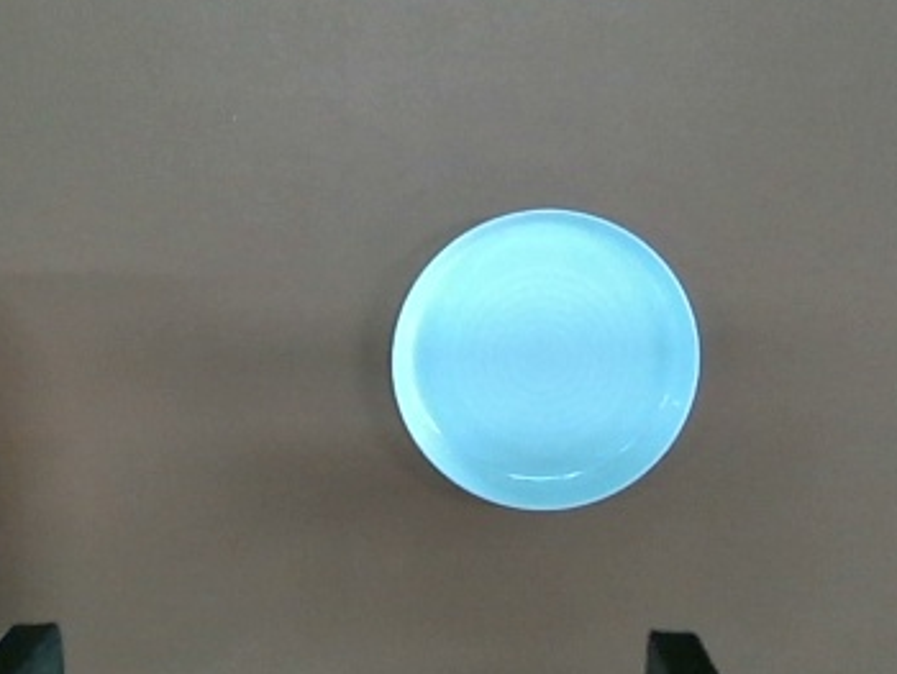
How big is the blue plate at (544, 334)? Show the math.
Physical size: about 18.5 cm
Opposite edges: (393, 360), (698, 360)
Apparent size = 698 - 393 = 305 px
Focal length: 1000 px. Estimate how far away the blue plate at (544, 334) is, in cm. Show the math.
Depth = focal length * physical size / apparent size = 1000 * 18.5 / 305 = 60.7 cm
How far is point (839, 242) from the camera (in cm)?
61.3
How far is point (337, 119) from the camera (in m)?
0.604
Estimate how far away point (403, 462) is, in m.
0.628
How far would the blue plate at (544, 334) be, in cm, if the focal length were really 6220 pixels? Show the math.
Depth = focal length * physical size / apparent size = 6220 * 18.5 / 305 = 377.3 cm
